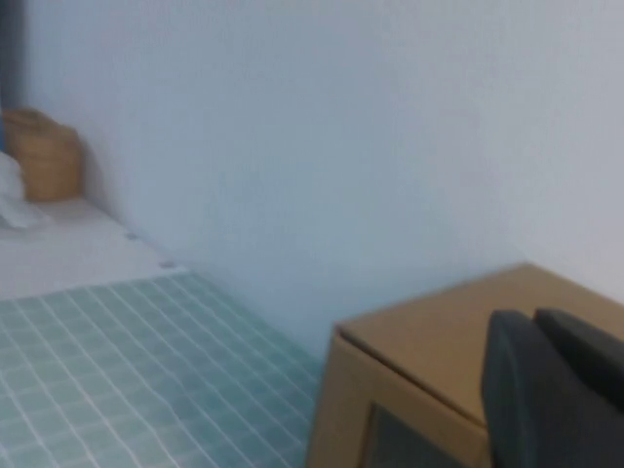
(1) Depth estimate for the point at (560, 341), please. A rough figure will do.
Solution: Approximately 10 centimetres.
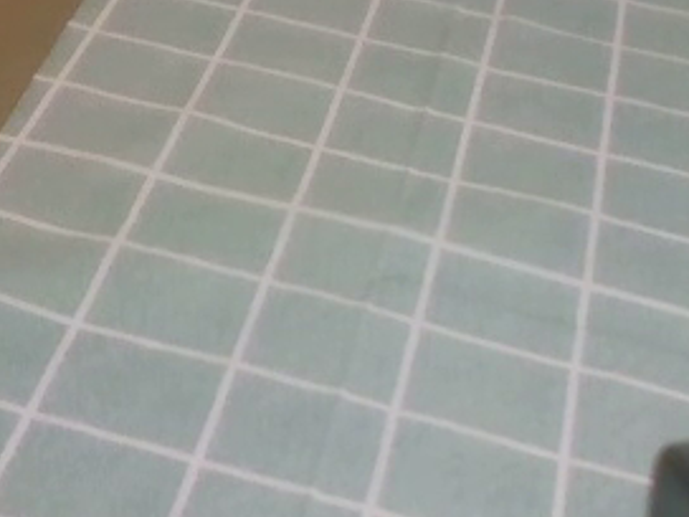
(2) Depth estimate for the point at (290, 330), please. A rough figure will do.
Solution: Approximately 50 centimetres.
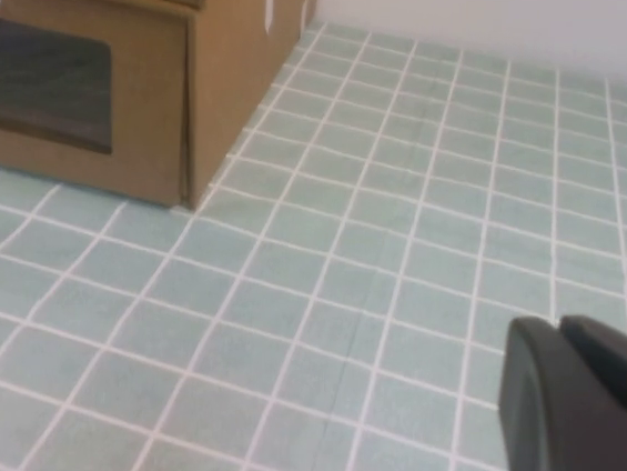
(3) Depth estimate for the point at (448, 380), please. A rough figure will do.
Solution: Approximately 41 centimetres.
